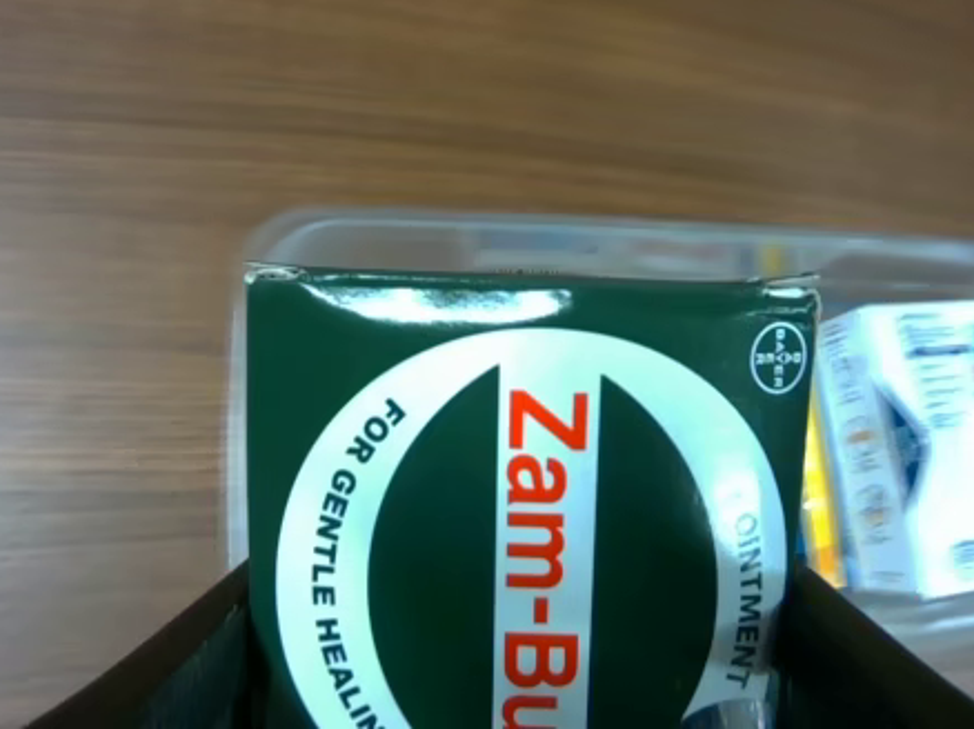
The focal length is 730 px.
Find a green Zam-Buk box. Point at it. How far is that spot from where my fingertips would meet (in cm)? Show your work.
Where the fingertips would meet: at (521, 586), depth ≈ 9.5 cm
Green Zam-Buk box: at (523, 432), depth ≈ 7.2 cm
Ahead = object depth − fingertip depth = 7.2 − 9.5 = -2.3 cm
Right of the fingertips ≈ 0.0 cm
Down from the fingertips ≈ -2.4 cm
Straight-line distance = √(ahead² + right² + down²) = √((-2.3)² + 0.0² + (-2.4)²) = 3.3 cm
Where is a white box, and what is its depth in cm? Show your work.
Location: (955, 487)
Opposite edges: (925, 303), (973, 591)
Size in the image = √((973 − 925)² + (591 − 303)²) = 292 px
Actual size ≈ 10.5 cm
Distance = focal length × actual size / size in the image = 730 × 10.5 / 292 = 26.2 cm
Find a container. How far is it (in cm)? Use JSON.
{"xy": [875, 270], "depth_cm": 37.8}
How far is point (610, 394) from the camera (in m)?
0.07
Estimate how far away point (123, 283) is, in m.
0.27
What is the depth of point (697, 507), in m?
0.07
